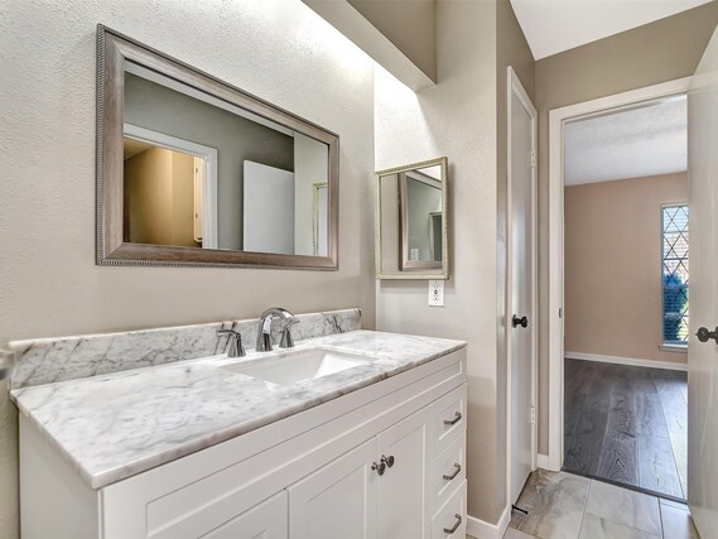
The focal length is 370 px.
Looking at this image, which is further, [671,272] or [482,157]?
[671,272]

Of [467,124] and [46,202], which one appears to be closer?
[46,202]

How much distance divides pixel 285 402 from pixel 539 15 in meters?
2.24

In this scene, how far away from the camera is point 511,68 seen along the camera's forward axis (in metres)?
1.77

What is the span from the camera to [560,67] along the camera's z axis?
2231 mm

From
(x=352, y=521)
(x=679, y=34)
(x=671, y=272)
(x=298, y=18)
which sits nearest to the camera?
(x=352, y=521)

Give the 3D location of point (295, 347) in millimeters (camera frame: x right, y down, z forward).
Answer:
(-230, 288, 1386)

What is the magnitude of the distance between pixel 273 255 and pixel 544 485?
1.95 metres

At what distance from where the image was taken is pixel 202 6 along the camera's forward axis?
127 cm

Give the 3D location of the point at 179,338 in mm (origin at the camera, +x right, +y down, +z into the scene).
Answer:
(-545, 212, 1164)

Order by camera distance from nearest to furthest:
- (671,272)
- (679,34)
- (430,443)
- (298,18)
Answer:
(430,443)
(298,18)
(679,34)
(671,272)

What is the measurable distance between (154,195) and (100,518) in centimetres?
88

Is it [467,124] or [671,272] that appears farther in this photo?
[671,272]

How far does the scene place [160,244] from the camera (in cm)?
115

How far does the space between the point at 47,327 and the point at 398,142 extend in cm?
159

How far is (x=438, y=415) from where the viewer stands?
1.28 meters

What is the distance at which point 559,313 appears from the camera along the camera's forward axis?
222cm

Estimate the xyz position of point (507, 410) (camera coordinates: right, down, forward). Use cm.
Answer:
(70, 67, 173)

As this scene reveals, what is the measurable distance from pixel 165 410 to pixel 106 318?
0.46 metres

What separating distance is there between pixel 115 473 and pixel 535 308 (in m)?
2.20

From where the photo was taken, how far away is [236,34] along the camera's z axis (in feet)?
4.49

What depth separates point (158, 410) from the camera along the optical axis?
74 centimetres

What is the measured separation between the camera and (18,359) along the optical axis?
35.2 inches
